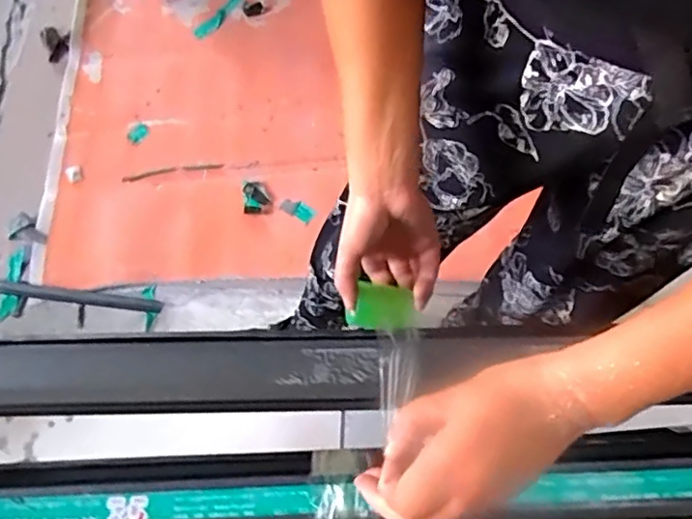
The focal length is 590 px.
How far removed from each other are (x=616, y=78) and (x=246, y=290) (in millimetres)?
1006

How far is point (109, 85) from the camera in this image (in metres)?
1.547

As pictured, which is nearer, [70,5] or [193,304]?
[193,304]

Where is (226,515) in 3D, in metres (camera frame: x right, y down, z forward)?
(-0.094, 0.201, 0.459)

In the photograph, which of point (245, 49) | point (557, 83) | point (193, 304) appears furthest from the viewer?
point (245, 49)

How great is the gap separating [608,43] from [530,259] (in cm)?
41.3

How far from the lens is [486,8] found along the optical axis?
0.481 meters

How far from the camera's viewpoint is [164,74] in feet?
5.152

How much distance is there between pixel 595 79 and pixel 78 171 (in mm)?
1316

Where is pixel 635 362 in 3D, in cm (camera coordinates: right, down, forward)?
(15.2, 5.4, 31.7)

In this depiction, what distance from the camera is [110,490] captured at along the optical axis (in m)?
0.466

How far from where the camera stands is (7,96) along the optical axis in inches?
60.05

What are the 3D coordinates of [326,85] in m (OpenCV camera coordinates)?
(-0.052, -0.445, 1.536)

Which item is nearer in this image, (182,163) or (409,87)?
(409,87)

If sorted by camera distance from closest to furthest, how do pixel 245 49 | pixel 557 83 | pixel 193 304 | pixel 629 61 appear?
pixel 629 61
pixel 557 83
pixel 193 304
pixel 245 49

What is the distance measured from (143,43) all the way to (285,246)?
0.734 m

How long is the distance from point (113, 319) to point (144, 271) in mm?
128

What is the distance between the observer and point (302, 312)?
1081 millimetres

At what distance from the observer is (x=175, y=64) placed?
1.593 meters

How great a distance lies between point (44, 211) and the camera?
140.4cm

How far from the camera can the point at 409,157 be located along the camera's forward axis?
510mm

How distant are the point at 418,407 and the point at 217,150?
123.1cm

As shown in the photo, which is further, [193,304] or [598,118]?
[193,304]
